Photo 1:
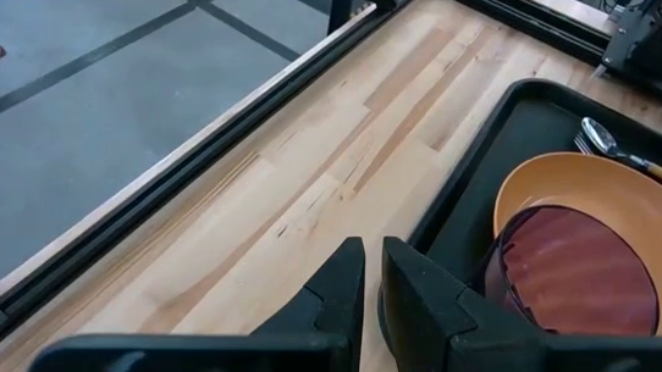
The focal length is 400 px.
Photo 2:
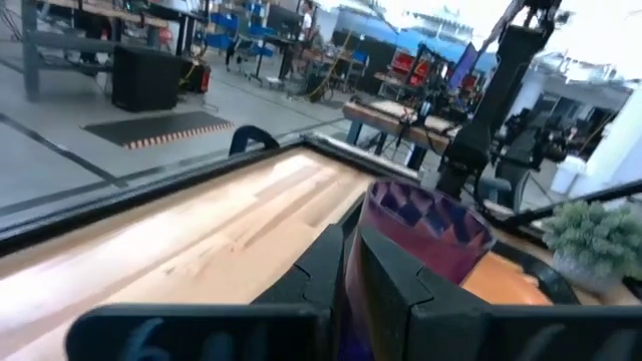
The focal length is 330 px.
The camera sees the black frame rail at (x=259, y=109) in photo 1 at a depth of 0.46 meters.
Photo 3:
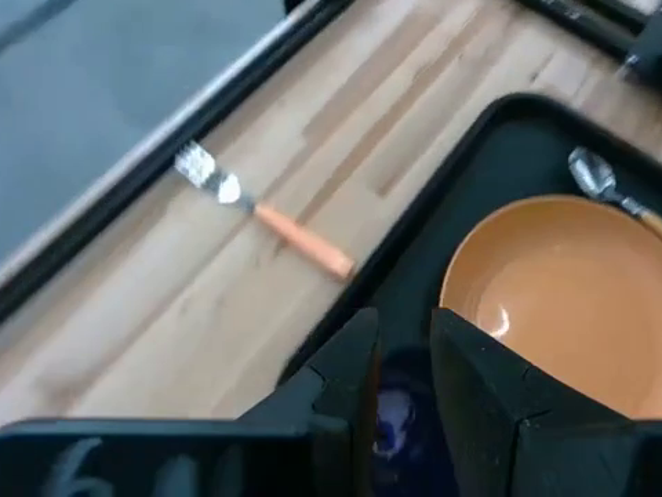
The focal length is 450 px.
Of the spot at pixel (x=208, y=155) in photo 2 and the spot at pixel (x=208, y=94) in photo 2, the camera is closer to the spot at pixel (x=208, y=155) in photo 2.
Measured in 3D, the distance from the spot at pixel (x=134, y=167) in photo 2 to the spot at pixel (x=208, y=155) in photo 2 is 0.61 meters.
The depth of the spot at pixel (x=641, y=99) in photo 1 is 0.58 meters.
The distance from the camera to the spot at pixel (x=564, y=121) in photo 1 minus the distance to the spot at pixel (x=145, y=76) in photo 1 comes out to -1.15 meters.
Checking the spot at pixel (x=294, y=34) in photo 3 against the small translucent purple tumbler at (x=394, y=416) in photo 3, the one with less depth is the small translucent purple tumbler at (x=394, y=416) in photo 3.
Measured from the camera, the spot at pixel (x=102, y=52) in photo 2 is 3.08 meters away.
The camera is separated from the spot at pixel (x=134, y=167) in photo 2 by 2.18 meters.
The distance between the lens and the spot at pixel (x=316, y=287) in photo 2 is 0.06 meters.
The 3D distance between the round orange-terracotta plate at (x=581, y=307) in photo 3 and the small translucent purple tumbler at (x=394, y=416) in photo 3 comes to 0.21 meters.
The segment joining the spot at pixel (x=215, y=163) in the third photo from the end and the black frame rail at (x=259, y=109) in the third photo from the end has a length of 0.08 meters.
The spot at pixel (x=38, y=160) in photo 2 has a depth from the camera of 1.92 meters.
